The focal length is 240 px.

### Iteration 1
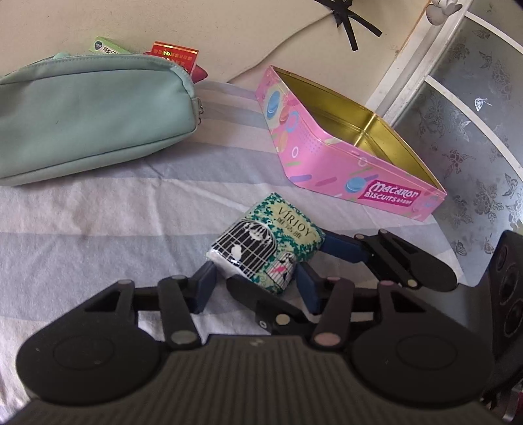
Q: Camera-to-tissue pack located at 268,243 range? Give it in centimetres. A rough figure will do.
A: 16
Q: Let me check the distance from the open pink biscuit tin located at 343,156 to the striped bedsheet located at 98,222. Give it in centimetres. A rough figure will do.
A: 24
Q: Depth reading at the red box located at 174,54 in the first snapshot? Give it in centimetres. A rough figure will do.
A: 22

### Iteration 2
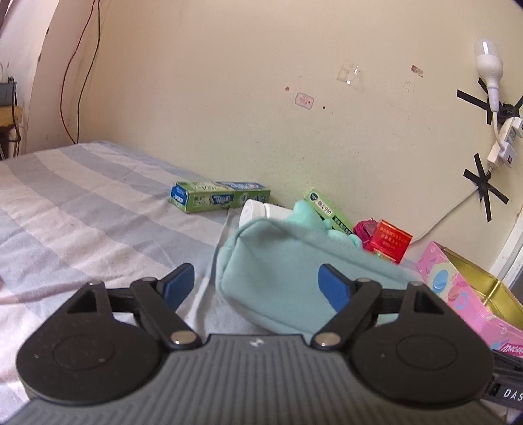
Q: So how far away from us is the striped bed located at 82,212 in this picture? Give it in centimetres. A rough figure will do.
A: 23
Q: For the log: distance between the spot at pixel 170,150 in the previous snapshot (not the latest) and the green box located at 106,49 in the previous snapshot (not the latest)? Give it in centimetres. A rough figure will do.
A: 22

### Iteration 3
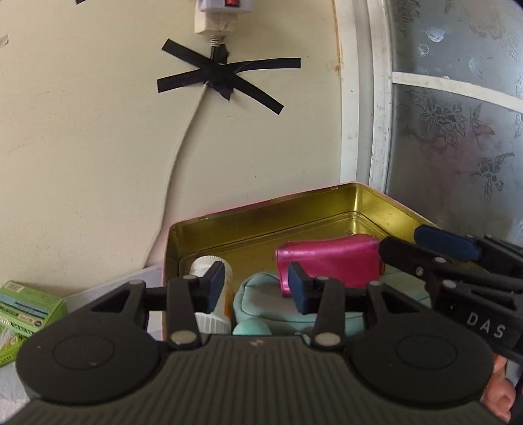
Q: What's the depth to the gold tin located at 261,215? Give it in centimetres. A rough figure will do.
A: 35
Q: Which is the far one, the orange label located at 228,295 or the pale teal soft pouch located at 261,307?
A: orange label
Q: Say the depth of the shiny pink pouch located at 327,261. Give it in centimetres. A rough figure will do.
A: 19

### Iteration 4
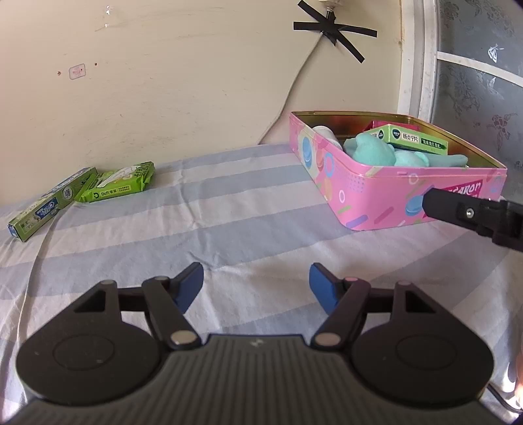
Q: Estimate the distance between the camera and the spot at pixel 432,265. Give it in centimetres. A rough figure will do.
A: 18
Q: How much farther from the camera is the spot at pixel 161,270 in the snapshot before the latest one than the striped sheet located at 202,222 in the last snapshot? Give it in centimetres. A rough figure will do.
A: 7
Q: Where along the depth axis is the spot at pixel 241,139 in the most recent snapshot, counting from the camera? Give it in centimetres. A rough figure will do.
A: 48
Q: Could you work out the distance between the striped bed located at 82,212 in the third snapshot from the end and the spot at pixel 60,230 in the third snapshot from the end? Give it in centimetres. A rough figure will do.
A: 4
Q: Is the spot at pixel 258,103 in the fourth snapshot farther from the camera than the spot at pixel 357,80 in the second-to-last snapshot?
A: Yes.
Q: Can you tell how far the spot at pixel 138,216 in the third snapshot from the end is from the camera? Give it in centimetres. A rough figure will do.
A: 27
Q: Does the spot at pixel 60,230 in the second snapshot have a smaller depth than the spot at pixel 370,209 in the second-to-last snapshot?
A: Yes.
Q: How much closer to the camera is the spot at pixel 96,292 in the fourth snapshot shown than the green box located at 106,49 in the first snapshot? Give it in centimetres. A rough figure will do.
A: 17
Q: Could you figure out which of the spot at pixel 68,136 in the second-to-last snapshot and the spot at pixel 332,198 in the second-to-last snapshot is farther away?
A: spot at pixel 332,198 in the second-to-last snapshot
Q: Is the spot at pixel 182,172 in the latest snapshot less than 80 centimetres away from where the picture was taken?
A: Yes.
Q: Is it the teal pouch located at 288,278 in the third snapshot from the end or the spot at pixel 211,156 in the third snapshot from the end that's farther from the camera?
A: spot at pixel 211,156 in the third snapshot from the end
